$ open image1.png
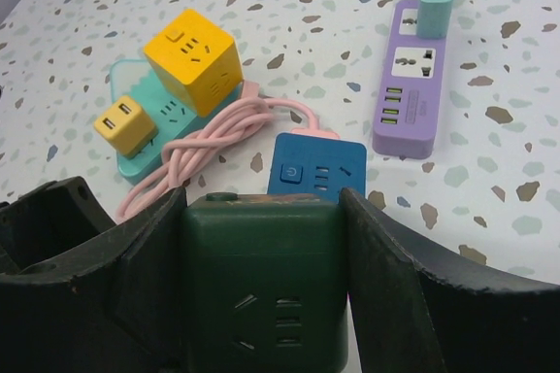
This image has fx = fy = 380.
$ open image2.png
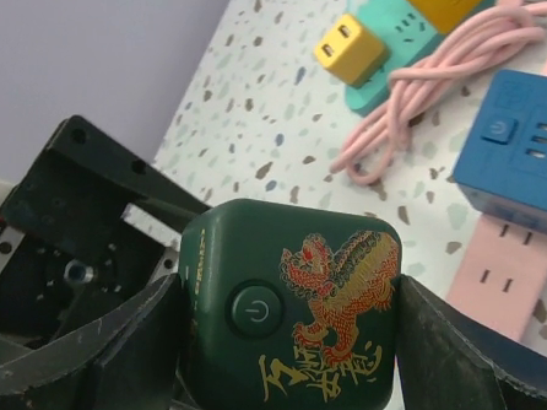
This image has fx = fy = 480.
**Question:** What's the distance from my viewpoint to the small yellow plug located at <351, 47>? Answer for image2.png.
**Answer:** 35.0 centimeters.

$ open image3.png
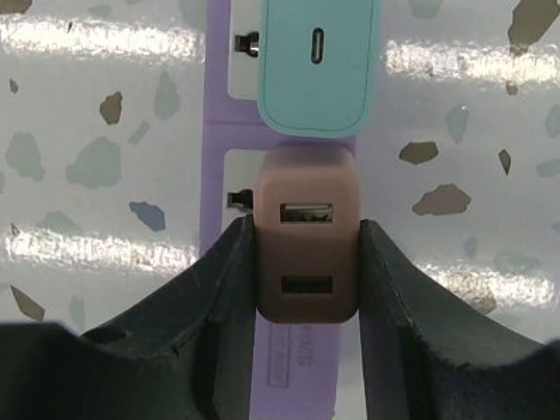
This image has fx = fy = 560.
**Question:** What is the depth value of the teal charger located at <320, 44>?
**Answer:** 12.7 centimeters.

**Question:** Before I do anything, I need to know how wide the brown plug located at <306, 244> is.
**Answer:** 2.4 centimeters.

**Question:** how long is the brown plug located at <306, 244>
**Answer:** 4.4 centimeters.

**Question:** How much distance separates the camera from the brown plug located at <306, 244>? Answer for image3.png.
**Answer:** 13.2 centimeters.

